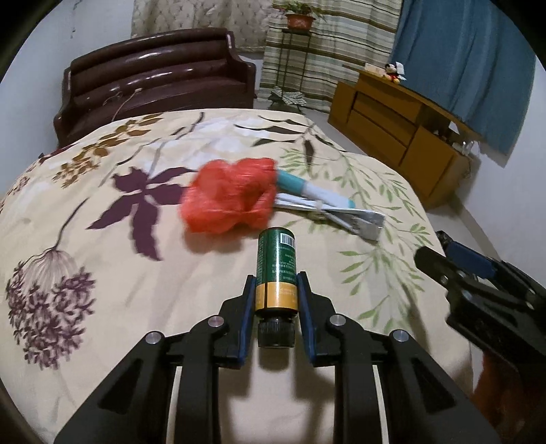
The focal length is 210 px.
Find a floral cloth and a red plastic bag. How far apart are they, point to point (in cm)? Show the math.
Floral cloth: pixel (101, 264), depth ≈ 12.5 cm
Red plastic bag: pixel (226, 195), depth ≈ 13.8 cm
Difference in the image plane ≈ 12.0 cm
Depth difference = 13.8 − 12.5 = 1.3 cm
Straight-line distance = √(difference in the image plane² + depth difference²) = √(12.0² + 1.3²) = 12.1 cm
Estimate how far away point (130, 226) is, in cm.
15.3
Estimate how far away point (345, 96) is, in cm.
156.4
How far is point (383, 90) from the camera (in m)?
1.149
